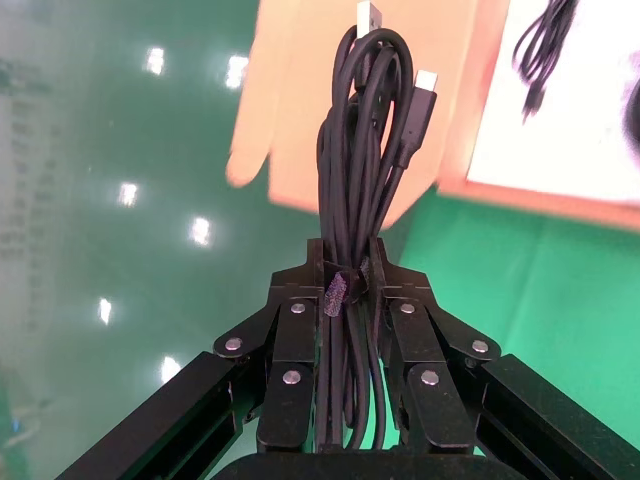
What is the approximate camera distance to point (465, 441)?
7.8cm

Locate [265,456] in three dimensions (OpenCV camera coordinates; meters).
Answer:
(-0.009, 0.036, 0.071)

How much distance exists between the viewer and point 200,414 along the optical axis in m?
0.090

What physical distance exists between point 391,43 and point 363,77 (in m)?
0.014

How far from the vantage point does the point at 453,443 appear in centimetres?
7.7

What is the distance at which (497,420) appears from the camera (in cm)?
9.8

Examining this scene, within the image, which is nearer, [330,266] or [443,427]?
[443,427]

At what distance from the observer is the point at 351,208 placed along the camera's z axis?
150 millimetres

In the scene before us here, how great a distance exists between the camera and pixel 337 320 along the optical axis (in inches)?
5.81

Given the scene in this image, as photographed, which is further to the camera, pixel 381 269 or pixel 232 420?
pixel 381 269

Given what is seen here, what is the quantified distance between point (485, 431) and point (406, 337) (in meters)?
0.028

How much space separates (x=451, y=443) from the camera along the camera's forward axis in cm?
7.7

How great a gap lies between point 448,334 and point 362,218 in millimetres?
54

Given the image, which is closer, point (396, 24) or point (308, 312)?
point (308, 312)

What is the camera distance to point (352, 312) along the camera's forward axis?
148 mm

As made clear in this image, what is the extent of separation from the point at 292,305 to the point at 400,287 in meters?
0.035

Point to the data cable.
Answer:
(367,150)

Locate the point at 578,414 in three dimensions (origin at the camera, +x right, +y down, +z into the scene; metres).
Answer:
(0.051, 0.034, 0.086)
